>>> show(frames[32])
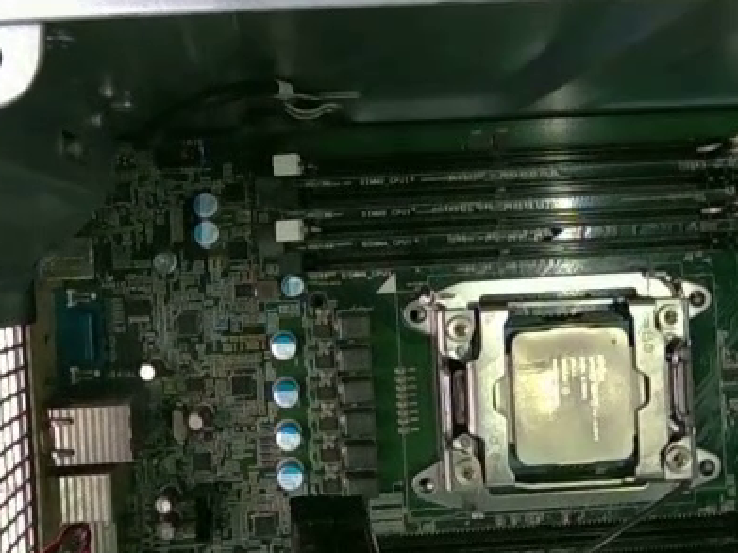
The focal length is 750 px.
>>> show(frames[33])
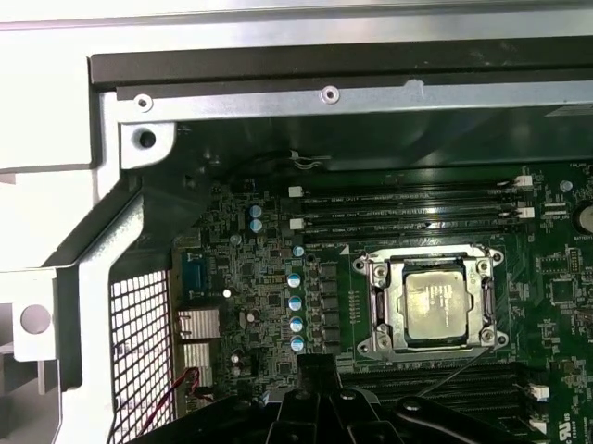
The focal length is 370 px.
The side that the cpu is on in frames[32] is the right.
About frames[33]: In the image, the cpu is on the right.
